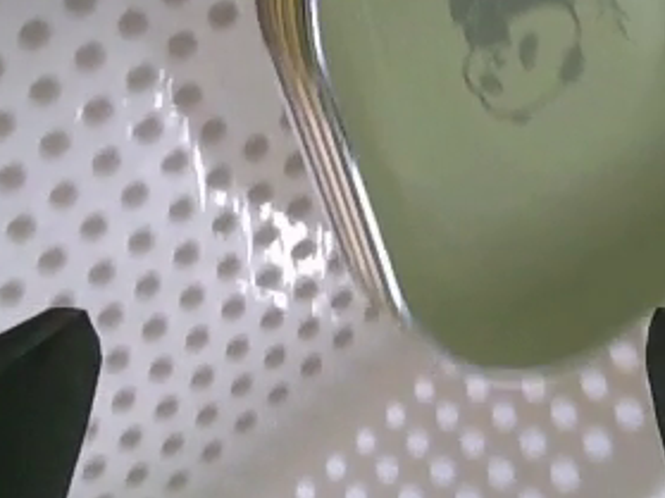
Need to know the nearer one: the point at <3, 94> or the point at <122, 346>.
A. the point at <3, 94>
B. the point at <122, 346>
A
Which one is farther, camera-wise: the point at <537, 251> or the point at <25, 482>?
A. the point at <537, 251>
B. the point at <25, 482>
A
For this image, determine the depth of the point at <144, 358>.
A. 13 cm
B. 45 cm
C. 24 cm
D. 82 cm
C
